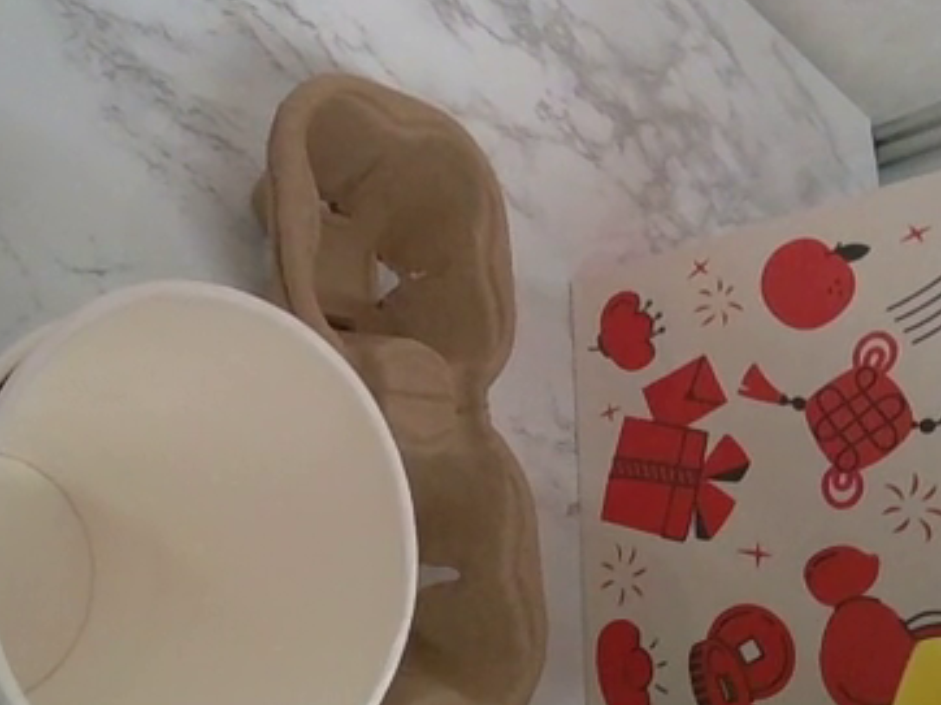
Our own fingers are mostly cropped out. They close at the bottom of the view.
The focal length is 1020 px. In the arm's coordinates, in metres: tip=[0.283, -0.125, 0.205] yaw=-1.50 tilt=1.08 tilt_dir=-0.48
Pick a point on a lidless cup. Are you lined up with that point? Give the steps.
Lidless cup: at (185, 542)
Spot straight below the gripper: (37, 687)
Gap right in the picture ≈ 0.064 m
Gap up in the picture ≈ 0.036 m
Picture right, in the arm's axes = (cos(yaw), sin(yaw)) = (cos(-1.50), sin(-1.50)) = (0.071, -0.997)
Picture up, in the arm's axes = (-sin(yaw), cos(yaw)) = (0.997, 0.071)
Move = gap right × picture right + gap up × picture up = 0.064 × (0.071, -0.997) + 0.036 × (0.997, 0.071) = (0.040, -0.061) m
Target = tip + move = (0.283, -0.125) + (0.040, -0.061) = (0.323, -0.186) m
Length of the move = √(0.040² + (-0.061)²) = 0.073 m
Lined up (within 0.02 m)? 0.073 ≥ 0.02, so no
